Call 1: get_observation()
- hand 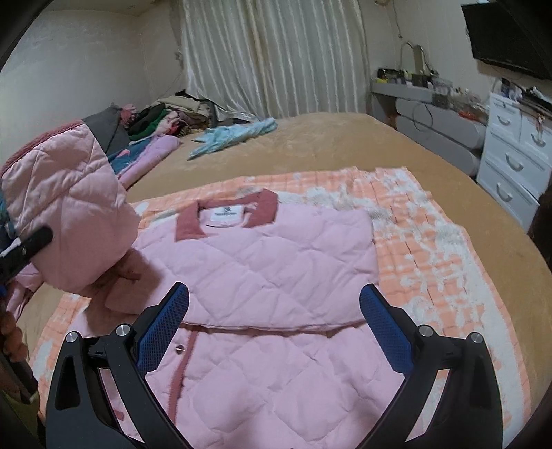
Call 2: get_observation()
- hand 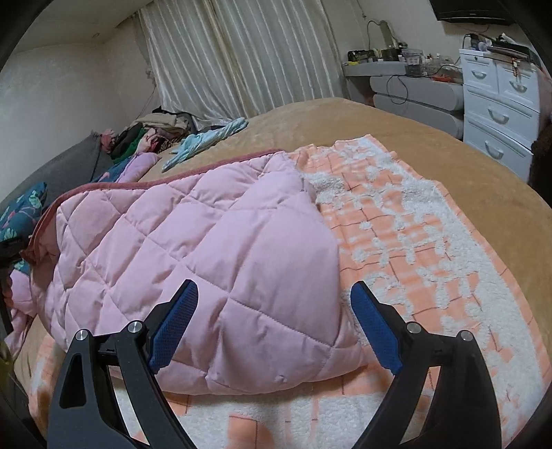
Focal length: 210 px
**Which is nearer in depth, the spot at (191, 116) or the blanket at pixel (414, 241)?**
The blanket at pixel (414, 241), it seems.

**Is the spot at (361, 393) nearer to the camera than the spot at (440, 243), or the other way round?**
Looks like the spot at (361, 393).

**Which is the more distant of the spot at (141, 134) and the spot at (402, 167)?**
My answer is the spot at (141, 134).

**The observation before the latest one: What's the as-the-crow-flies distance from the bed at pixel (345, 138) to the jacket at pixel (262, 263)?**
Estimated: 0.765 metres.

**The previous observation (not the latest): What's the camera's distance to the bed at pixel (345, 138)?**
I'd estimate 0.827 metres.

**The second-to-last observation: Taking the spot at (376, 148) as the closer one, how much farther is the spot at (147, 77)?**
1.315 metres behind.

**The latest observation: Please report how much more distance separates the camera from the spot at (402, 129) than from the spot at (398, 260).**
by 0.287 metres

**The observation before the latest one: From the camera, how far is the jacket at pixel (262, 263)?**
Roughly 0.287 metres from the viewpoint.

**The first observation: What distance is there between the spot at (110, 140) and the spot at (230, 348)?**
About 2.081 metres apart.

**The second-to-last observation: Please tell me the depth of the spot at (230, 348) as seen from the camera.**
Roughly 0.218 metres.

